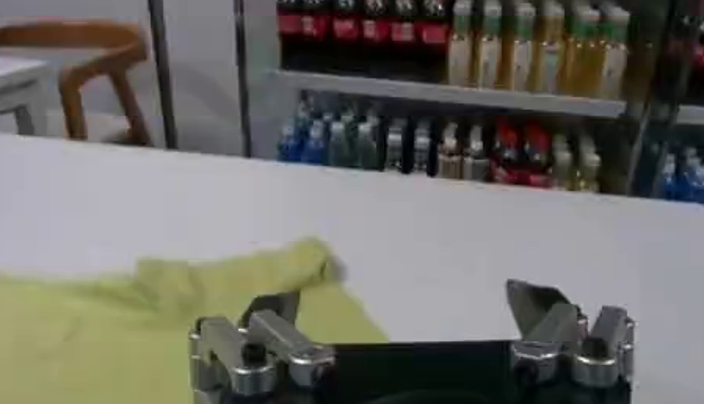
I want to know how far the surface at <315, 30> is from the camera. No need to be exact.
About 128 centimetres
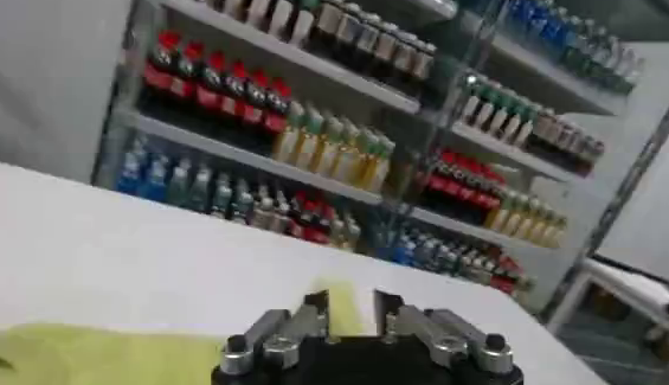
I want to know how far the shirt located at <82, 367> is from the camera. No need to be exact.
About 26 centimetres
